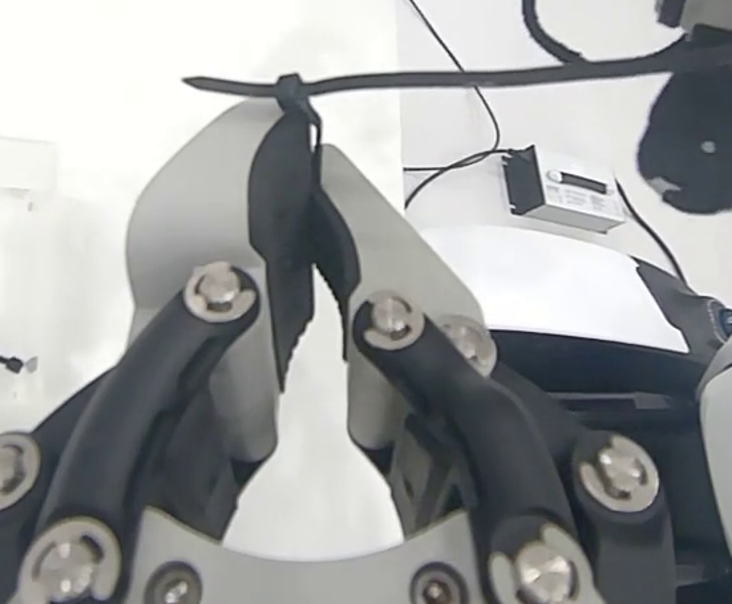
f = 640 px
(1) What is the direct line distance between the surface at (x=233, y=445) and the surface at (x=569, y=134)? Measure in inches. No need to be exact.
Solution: Approximately 64 in.
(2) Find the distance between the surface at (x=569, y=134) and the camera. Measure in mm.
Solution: Approximately 1587 mm.
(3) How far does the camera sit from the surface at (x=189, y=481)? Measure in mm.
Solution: Looks like 89 mm.
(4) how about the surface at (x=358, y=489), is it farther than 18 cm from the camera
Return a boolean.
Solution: True
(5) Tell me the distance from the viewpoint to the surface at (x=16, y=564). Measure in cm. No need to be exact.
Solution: It's 7 cm away.
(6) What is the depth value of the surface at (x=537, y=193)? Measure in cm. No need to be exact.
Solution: Somewhere near 130 cm.
